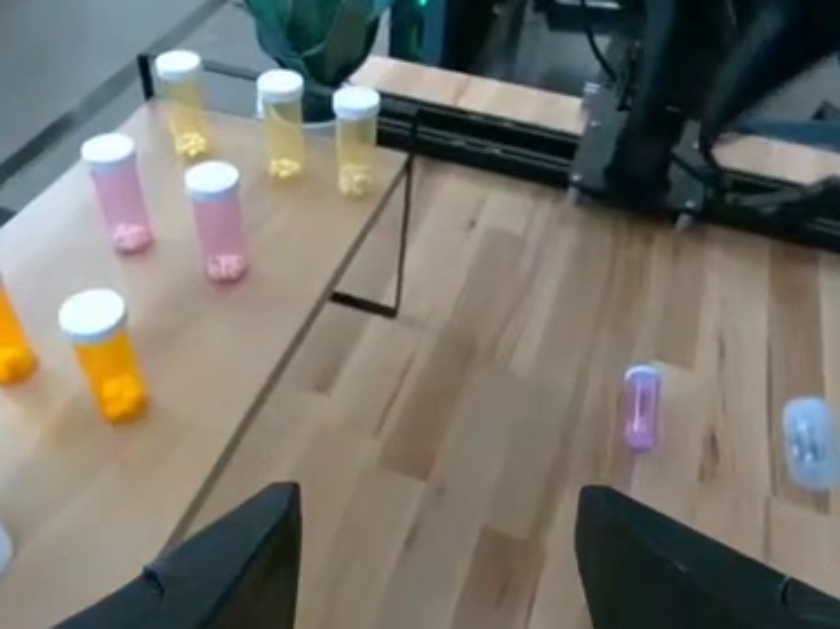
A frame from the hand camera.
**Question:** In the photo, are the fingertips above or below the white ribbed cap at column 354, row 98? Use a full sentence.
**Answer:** The fingertips appear below the white ribbed cap at column 354, row 98 in the photo.

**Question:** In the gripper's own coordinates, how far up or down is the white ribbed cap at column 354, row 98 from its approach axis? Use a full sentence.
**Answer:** For the arm to point straight at the white ribbed cap at column 354, row 98, its up/down shift in the end effector's frame is 7.4 cm up.

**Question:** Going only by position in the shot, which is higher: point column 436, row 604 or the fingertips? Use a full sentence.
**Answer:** The fingertips are higher in the shot.

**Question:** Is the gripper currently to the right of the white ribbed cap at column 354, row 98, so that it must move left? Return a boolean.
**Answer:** true

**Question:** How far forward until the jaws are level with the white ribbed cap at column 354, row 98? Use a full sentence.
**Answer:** Along the tool axis, the white ribbed cap at column 354, row 98 sits beyond the tool tip by 34.8 cm.

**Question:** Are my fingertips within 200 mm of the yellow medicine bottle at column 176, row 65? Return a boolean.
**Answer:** false

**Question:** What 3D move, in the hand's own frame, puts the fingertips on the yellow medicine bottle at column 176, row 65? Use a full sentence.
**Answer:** The hand-frame displacement from the fingertips to the yellow medicine bottle at column 176, row 65 is 13.9 cm to the left, 9.5 cm up and 37.9 cm forward.

